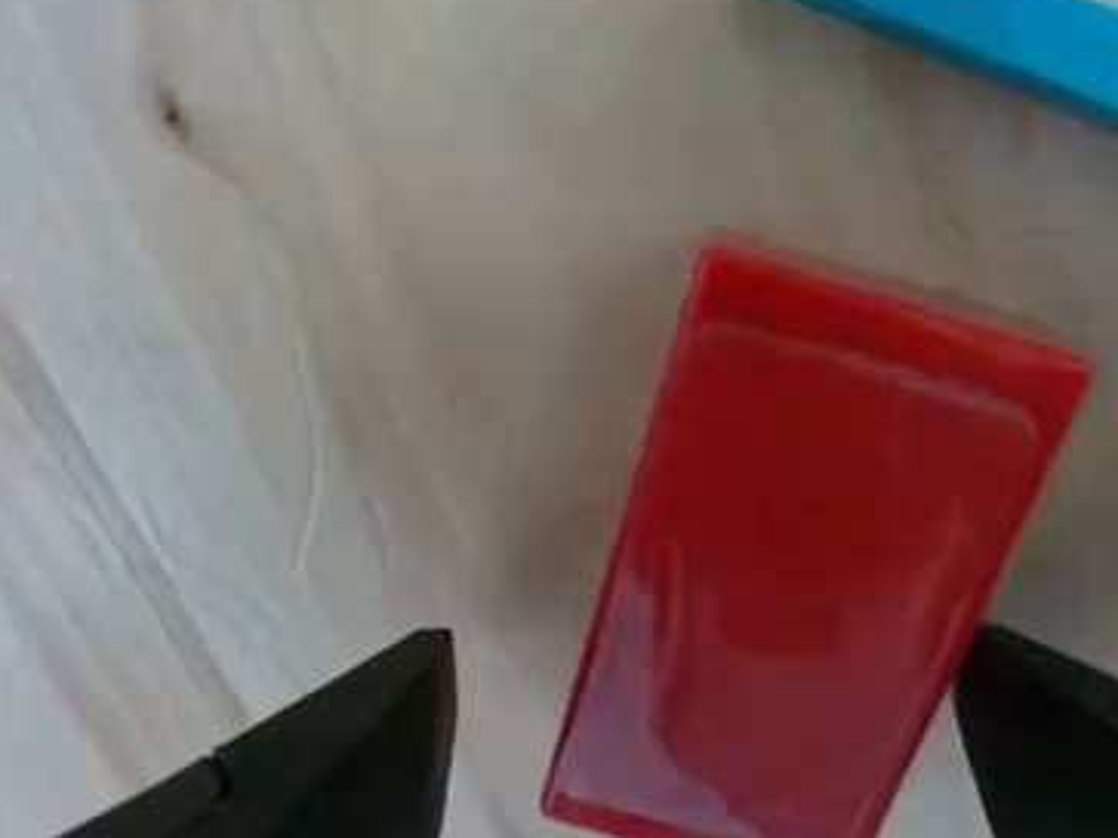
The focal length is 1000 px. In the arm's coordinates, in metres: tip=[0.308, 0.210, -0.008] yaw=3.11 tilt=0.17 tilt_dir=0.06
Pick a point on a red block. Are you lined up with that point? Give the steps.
Red block: at (820, 562)
Spot straight below the gripper: (720, 672)
Gap right in the image ~ 0.009 m
Gap up in the image ~ 0.019 m
Image right, in the arm's axes = (cos(yaw), sin(yaw)) = (cos(3.11), sin(3.11)) = (-1.000, 0.032)
Image up, in the arm's axes = (-sin(yaw), cos(yaw)) = (-0.032, -1.000)
Move = gap right * image right + gap up * image up = 0.009 * (-1.000, 0.032) + 0.019 * (-0.032, -1.000) = (-0.010, -0.019) m
New position = tip + move = (0.308, 0.210) + (-0.010, -0.019) = (0.298, 0.191) m
Distance to move = sqrt((-0.010)**2 + (-0.019)**2) = 0.021 m
Lined up (within 0.02 m)? 0.021 >= 0.02, so no
